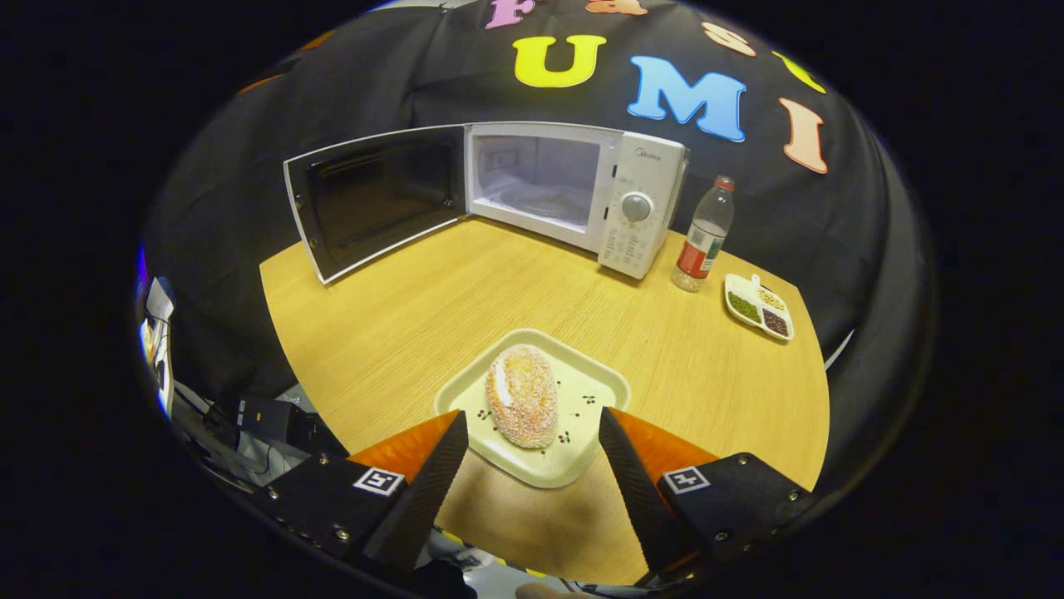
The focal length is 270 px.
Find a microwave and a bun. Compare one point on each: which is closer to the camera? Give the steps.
Microwave: at (639, 178), depth ≈ 28.6 cm
Bun: at (522, 396), depth ≈ 19.5 cm
Compare the depths: 19.5 < 28.6
Answer: bun
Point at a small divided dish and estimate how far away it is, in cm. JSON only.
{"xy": [758, 307], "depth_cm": 34.5}
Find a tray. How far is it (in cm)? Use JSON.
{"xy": [594, 391], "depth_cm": 24.8}
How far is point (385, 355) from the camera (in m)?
0.26
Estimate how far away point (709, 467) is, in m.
0.07
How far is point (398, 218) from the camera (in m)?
0.39
